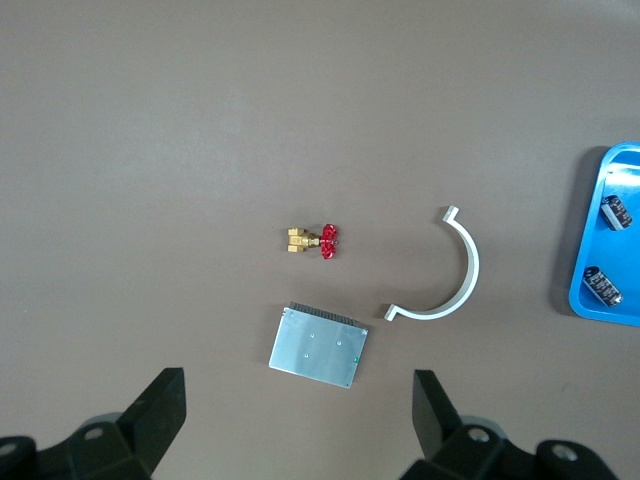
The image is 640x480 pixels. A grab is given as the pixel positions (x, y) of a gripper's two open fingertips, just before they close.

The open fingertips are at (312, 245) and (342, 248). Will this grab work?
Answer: Yes

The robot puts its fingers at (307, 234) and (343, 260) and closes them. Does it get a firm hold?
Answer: Yes

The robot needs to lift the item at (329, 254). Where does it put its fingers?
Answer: [[314, 238], [340, 241]]

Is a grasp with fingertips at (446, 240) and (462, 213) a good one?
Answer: Yes

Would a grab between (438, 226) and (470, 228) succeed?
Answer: No

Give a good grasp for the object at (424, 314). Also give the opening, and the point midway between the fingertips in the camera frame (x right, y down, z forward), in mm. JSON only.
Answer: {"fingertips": [[450, 283], [472, 298]], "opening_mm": 43, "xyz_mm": [215, 72, 602]}

